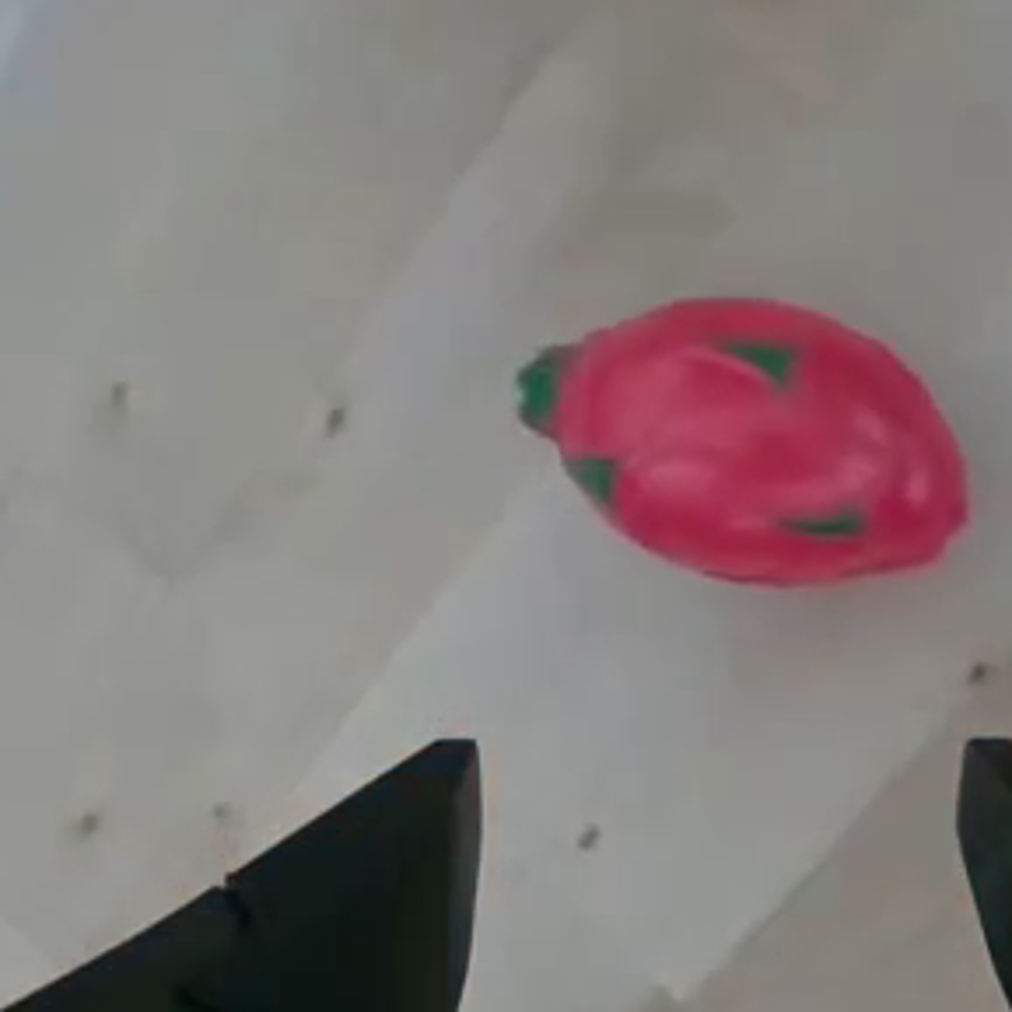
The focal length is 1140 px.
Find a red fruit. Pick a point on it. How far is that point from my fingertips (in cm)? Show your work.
Where the fingertips would meet: pixel (730, 800), depth ≈ 11.0 cm
Red fruit: pixel (744, 442), depth ≈ 17.7 cm
Forward = object depth - fingertip depth = 17.7 - 11.0 = 6.7 cm
Right of the fingertips ≈ 0.8 cm
Down from the fingertips ≈ -4.4 cm
Straight-line distance = √(forward² + right² + down²) = √(6.7² + 0.8² + (-4.4)²) = 8.1 cm
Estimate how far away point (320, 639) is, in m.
0.240
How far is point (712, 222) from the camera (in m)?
0.213
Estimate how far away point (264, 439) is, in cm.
23.7
